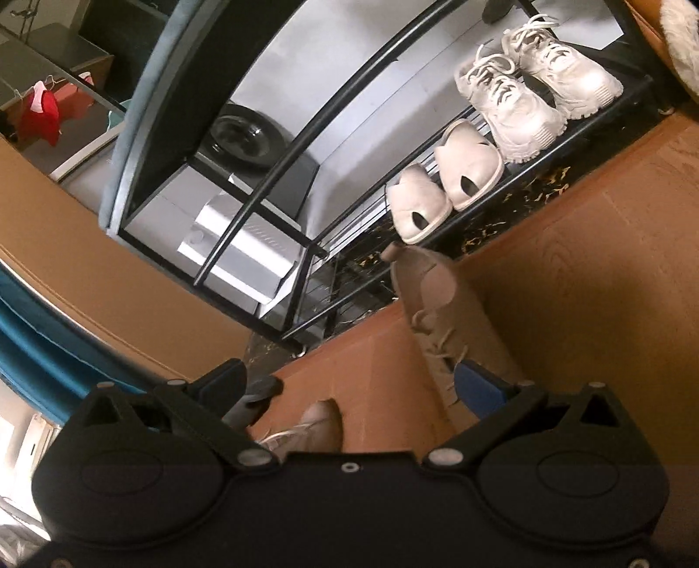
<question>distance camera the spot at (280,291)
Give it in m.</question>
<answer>1.020 m</answer>
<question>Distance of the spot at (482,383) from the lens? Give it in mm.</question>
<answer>100 mm</answer>
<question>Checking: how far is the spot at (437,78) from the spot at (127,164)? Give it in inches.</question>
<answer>44.4 in</answer>
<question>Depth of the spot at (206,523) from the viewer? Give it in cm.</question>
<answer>3.7 cm</answer>
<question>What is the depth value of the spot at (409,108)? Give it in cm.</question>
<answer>109.1 cm</answer>
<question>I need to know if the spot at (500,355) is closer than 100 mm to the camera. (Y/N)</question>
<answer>N</answer>
